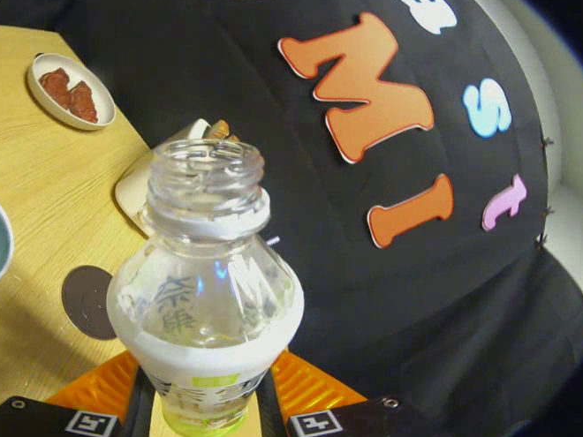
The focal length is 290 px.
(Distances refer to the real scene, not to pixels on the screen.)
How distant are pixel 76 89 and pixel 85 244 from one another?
376mm

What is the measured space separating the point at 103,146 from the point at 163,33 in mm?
344

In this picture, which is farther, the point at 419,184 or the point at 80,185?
the point at 419,184

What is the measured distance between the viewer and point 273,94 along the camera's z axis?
592 mm

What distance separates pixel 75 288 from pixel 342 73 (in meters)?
0.69

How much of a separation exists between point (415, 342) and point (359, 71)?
99.7 centimetres

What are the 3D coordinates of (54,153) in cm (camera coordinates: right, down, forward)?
(-32.3, -11.3, 29.7)

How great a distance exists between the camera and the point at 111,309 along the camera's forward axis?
7.1 cm

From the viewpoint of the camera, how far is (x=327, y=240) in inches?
31.38

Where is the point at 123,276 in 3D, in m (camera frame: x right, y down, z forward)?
(-0.049, 0.020, 0.074)

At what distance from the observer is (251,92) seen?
0.58 meters

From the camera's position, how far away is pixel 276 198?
715mm

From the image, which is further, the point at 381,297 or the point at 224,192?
the point at 381,297

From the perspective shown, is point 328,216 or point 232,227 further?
point 328,216

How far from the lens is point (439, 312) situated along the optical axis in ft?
3.16

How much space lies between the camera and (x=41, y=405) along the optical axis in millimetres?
45

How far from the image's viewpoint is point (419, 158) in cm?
71.9
